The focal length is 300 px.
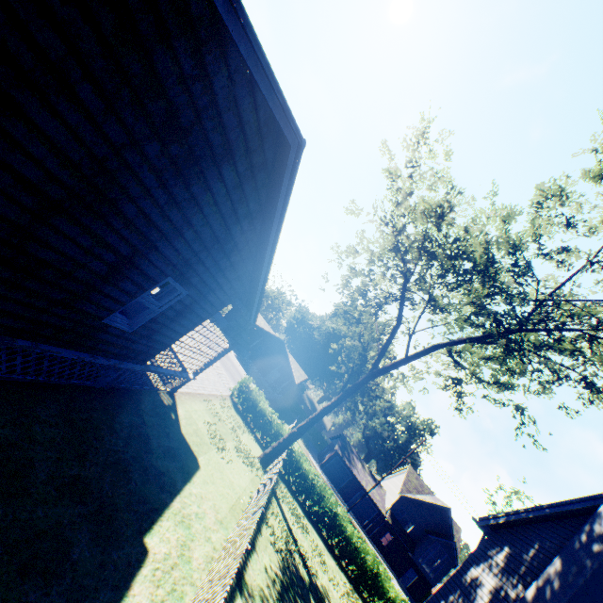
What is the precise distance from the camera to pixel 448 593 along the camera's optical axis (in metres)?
10.6

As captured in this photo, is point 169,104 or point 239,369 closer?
point 169,104

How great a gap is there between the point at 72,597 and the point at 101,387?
16.4ft

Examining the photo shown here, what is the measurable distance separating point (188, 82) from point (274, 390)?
139 feet

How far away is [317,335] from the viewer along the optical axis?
72.4m

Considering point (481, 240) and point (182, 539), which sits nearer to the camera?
point (182, 539)

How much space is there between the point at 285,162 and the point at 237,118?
1.03 m

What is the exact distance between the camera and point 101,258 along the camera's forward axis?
4875 mm

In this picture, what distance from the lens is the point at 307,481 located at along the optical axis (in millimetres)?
20109

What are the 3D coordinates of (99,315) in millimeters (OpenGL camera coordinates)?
(-3967, -268, -5918)

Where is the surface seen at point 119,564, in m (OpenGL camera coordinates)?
(-3.22, -4.66, -5.33)

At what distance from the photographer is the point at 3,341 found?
15.7 feet

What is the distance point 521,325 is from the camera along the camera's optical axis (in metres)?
16.2

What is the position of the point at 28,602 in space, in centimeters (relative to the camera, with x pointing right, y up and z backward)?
(-349, -386, -386)

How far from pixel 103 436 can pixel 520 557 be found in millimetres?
13201

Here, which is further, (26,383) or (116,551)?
(26,383)

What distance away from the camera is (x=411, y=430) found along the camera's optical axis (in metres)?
79.1

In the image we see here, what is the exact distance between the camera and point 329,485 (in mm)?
39594

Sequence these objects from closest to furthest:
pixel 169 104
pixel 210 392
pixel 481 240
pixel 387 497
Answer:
pixel 169 104
pixel 481 240
pixel 210 392
pixel 387 497

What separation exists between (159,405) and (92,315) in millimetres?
6270

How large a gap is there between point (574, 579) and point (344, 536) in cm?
1496

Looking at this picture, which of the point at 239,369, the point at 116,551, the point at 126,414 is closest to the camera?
the point at 116,551

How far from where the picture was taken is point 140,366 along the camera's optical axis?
28.7 ft
